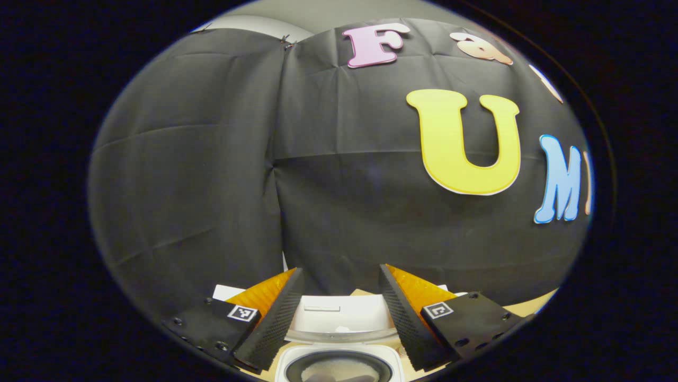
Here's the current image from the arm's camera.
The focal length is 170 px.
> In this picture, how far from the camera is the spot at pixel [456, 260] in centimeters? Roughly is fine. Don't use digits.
forty-two centimetres
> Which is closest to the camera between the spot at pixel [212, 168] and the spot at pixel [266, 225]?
the spot at pixel [212, 168]
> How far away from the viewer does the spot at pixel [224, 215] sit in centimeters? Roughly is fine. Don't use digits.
fifty centimetres
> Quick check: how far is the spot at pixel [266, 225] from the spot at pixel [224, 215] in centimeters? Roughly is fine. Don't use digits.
nineteen centimetres
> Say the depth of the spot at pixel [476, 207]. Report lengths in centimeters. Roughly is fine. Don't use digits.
thirty-eight centimetres
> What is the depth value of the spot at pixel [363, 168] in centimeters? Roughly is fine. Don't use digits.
fifty-three centimetres
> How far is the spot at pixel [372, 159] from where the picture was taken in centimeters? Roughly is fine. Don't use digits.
fifty-one centimetres
